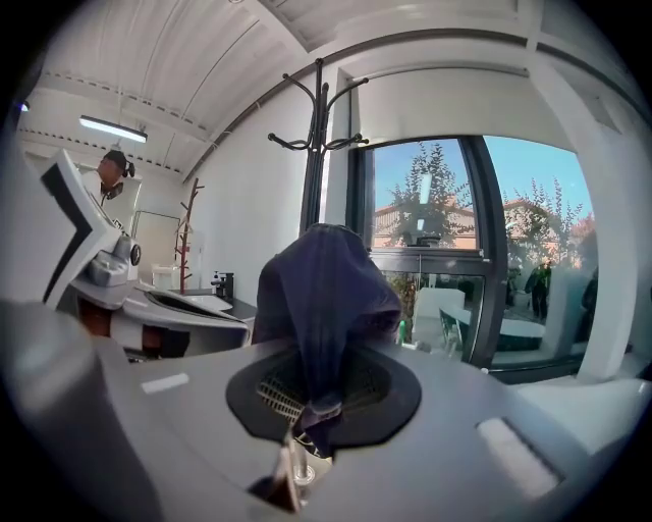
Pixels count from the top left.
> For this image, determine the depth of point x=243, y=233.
Roughly 0.962 metres.
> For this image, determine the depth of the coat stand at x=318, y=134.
Roughly 0.370 metres.
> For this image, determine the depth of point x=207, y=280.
Roughly 1.261 metres.
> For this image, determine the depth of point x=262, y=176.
Roughly 0.942 metres.
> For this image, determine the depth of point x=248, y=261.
Roughly 0.905 metres.
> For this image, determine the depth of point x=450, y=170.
Roughly 0.637 metres.
